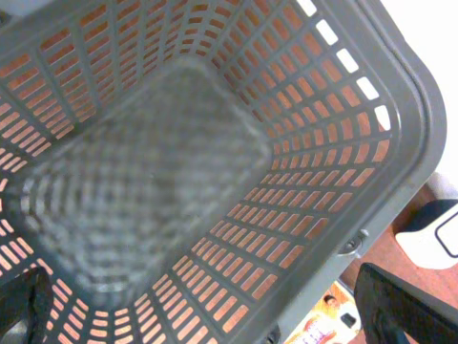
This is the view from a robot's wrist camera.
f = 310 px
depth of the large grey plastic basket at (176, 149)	46.6 centimetres
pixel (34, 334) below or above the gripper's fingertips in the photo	below
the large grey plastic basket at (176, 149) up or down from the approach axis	down
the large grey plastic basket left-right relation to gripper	left
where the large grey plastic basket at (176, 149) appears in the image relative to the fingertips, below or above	above
